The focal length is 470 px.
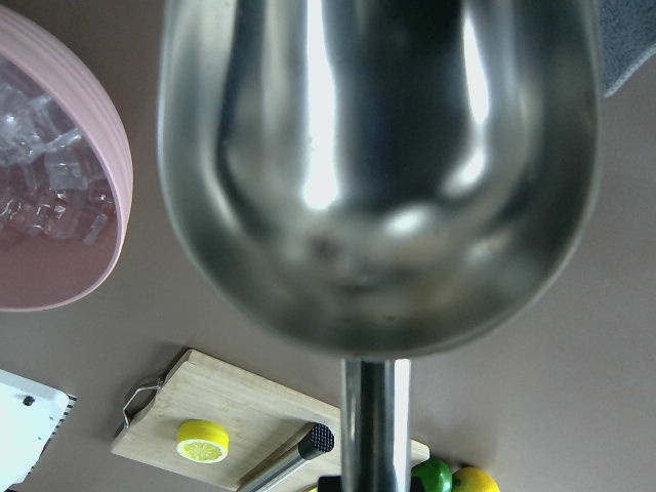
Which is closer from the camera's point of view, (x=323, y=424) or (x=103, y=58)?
(x=103, y=58)

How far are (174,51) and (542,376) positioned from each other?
510 millimetres

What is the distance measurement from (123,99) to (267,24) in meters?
0.250

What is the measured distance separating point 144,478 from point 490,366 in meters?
0.522

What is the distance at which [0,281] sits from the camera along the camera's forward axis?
32.8 cm

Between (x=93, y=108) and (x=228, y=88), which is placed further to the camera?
(x=93, y=108)

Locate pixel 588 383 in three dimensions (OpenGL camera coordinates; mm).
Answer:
(281, -151, -512)

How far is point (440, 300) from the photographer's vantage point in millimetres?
114

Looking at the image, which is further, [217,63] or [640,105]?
[640,105]

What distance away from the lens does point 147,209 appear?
1.251 ft

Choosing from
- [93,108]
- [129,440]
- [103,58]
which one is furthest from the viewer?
[129,440]

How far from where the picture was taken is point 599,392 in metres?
0.521

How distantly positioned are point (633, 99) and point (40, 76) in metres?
0.348

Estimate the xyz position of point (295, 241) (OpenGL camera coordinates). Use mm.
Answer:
(-8, 1, -114)

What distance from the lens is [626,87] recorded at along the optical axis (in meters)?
0.307

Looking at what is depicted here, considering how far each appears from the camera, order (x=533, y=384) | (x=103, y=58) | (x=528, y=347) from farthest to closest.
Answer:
(x=533, y=384) > (x=528, y=347) > (x=103, y=58)

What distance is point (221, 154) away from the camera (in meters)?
0.114

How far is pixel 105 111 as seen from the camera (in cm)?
26.2

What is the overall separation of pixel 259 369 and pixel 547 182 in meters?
0.436

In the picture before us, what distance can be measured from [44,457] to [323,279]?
0.733m

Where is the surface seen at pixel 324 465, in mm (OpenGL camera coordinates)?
(-6, -284, -608)

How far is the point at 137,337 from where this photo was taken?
48.4 centimetres

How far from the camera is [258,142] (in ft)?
0.373
